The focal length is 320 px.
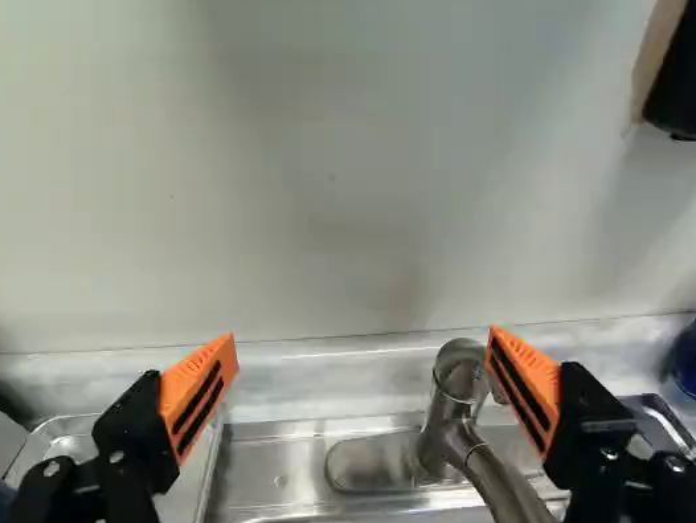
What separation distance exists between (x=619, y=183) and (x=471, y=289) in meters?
0.166

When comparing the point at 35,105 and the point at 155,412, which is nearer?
the point at 155,412

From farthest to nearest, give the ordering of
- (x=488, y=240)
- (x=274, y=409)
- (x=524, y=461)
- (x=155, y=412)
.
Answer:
(x=274, y=409) → (x=524, y=461) → (x=488, y=240) → (x=155, y=412)

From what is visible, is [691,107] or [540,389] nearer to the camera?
[540,389]

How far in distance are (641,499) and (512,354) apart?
0.063m

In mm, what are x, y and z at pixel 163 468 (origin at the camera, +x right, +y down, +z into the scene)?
(-69, 77, 118)

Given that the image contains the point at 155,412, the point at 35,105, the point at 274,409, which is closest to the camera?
the point at 155,412

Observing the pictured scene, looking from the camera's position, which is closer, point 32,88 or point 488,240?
point 32,88

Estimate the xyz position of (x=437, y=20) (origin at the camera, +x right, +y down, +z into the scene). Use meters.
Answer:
(0.058, -0.157, 0.206)

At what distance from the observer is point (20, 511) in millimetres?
88

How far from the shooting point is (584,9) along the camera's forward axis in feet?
0.667

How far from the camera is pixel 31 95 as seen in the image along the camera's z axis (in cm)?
22.5

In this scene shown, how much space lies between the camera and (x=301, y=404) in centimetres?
42.0

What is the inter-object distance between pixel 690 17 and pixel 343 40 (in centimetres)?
23.6

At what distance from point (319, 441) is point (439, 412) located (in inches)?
7.15

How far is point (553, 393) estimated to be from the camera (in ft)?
0.391

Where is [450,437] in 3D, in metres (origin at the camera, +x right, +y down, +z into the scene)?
(0.087, 0.150, 0.264)

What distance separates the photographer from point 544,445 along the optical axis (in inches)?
4.72

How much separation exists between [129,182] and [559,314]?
1.565 feet

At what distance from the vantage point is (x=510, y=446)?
364mm

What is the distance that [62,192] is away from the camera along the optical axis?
27.0 cm

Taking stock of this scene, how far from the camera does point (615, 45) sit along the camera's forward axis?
8.48 inches

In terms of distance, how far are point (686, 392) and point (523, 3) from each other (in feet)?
1.629
